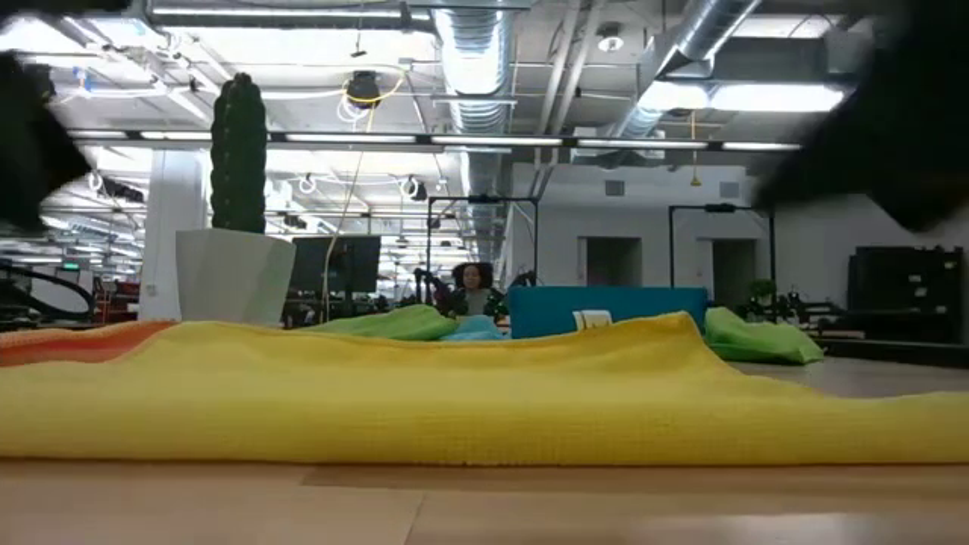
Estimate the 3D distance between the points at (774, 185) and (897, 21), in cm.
5.4
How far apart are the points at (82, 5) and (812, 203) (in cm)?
28.8
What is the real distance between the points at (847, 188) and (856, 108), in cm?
2.8
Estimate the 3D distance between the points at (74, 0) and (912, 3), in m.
0.29
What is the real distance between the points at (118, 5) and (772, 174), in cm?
25.9
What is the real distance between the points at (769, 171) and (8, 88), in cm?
25.3
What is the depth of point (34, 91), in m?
0.18
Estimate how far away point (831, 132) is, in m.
0.15
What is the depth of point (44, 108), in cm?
19.0
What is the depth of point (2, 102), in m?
0.15
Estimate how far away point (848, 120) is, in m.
0.15
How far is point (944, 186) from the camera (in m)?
0.17
